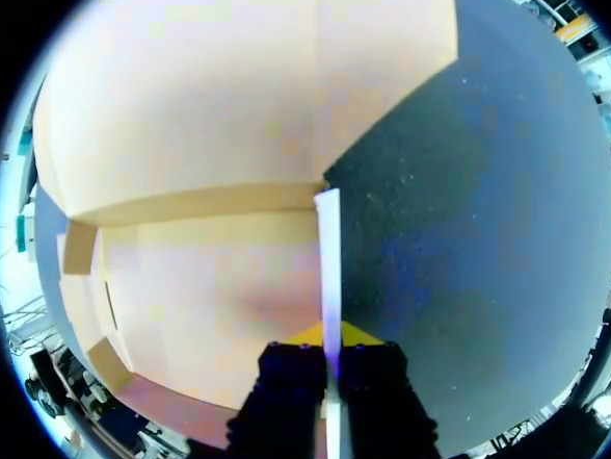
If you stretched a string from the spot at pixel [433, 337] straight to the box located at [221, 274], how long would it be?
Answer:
12.4 centimetres
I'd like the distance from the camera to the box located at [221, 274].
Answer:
10.9 centimetres
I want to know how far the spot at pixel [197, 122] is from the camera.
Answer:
10.9 centimetres
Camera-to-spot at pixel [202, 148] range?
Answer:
10.9 centimetres
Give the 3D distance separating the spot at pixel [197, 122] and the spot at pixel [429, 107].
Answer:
13.4 centimetres
